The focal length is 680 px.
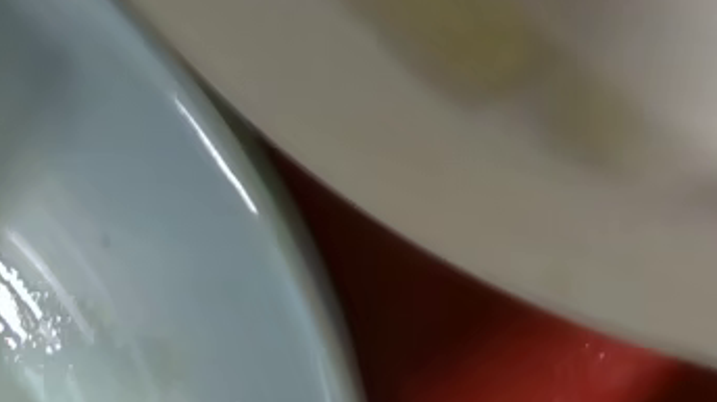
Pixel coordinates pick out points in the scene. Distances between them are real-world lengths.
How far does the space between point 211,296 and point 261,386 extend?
0.051ft

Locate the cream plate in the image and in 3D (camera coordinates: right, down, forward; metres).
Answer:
(651, 90), at (0.033, -0.012, 0.076)

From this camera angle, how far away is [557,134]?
0.255 feet

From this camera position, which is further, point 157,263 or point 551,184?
point 157,263

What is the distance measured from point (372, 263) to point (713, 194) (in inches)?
1.71

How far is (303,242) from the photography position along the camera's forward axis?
3.69 inches

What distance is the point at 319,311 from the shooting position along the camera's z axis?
0.094m

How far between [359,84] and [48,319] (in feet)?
0.218

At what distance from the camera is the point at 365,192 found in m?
0.077

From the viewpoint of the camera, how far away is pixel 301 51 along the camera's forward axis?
79mm

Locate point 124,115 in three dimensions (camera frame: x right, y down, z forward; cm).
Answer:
(-3.2, -1.2, 9.5)

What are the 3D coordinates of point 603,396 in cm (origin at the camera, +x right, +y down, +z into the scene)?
(3.3, 2.7, 9.0)

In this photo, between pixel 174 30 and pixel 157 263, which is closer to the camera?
pixel 174 30

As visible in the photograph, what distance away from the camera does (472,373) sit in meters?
0.094

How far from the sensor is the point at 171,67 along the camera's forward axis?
0.091 meters

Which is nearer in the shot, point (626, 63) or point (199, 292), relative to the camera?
point (626, 63)

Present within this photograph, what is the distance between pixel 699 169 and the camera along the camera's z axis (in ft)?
0.248

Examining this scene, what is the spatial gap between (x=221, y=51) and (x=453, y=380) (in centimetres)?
5.4
